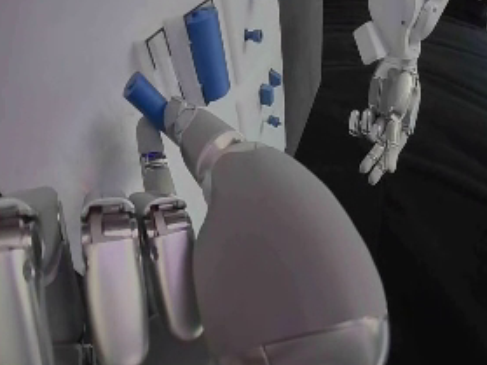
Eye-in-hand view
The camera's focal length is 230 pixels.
The span of the cylinder from edge to edge is 0.025 m.
In camera coordinates, the cylinder has a depth of 0.174 m.
